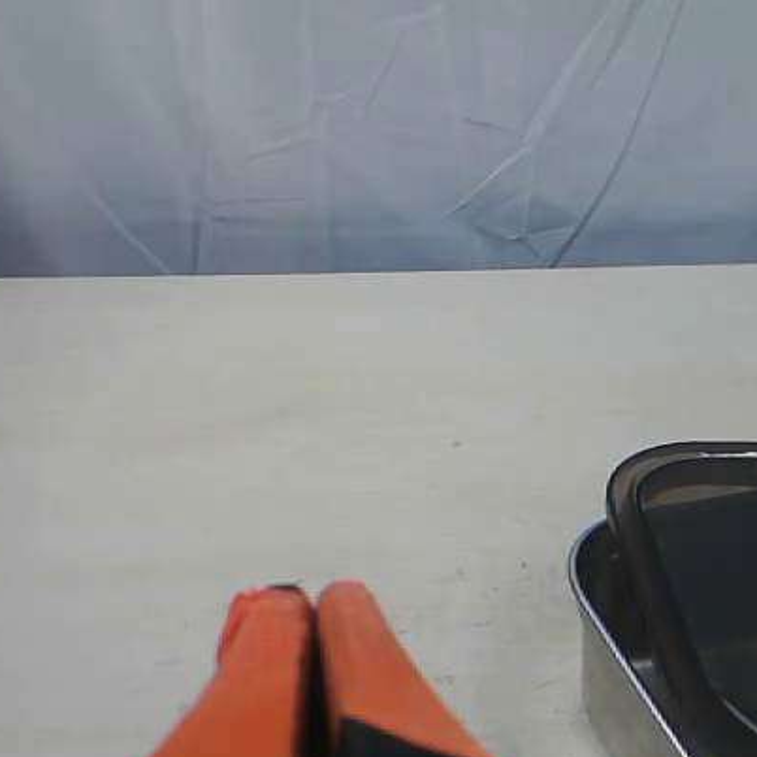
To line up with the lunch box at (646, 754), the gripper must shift right.
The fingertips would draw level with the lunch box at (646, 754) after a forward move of 126 mm.
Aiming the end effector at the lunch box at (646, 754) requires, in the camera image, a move down.
